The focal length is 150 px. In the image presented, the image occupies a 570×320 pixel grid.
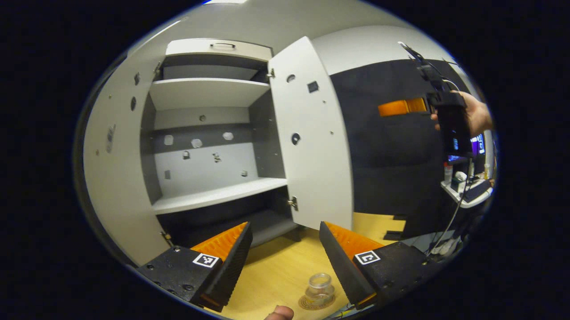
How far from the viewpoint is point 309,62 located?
0.315 meters

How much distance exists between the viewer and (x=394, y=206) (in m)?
1.022

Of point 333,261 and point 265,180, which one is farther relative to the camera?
point 265,180

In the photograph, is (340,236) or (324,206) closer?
(340,236)

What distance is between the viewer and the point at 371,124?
1056 mm

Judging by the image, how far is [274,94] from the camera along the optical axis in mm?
470

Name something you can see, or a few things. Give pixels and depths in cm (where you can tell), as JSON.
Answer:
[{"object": "cabinet", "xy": [209, 133], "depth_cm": 57.0}, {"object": "white shelves", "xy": [218, 193]}, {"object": "coaster", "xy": [306, 303]}, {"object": "black cloth wall", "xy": [392, 169], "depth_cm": 98.6}, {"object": "wooden table", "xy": [276, 271]}, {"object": "handle", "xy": [222, 45]}]

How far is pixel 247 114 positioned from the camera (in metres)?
0.691

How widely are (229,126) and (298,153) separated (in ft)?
1.327

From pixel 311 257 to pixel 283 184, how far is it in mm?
342

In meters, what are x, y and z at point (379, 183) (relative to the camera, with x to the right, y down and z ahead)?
(0.899, 0.224, 1.128)

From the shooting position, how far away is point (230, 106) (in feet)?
2.052

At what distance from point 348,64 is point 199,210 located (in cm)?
187.9

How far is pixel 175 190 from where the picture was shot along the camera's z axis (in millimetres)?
462

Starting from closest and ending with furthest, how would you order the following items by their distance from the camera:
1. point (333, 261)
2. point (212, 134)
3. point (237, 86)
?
1. point (333, 261)
2. point (237, 86)
3. point (212, 134)

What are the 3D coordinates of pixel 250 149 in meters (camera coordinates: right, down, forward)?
(-0.170, -0.078, 0.702)

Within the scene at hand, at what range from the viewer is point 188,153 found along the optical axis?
508 millimetres

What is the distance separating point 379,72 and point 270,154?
135.3cm
